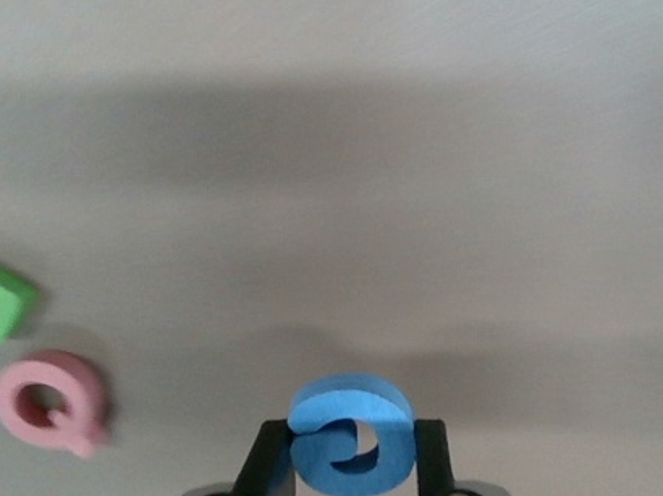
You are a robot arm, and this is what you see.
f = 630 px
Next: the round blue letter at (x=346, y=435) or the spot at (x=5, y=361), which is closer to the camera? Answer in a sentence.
Of the spot at (x=5, y=361) and the round blue letter at (x=346, y=435), the one nearer the lens is the round blue letter at (x=346, y=435).

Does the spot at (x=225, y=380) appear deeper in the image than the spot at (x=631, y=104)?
Yes

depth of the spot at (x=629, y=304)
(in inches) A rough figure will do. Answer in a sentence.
The estimated depth of the spot at (x=629, y=304) from the camera is 7 inches.

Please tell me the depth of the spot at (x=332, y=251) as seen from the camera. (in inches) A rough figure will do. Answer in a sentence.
From the lens, the spot at (x=332, y=251) is about 7 inches away.

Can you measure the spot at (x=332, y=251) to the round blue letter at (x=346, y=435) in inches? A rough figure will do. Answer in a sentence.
distance from the spot at (x=332, y=251) to the round blue letter at (x=346, y=435) is roughly 2 inches

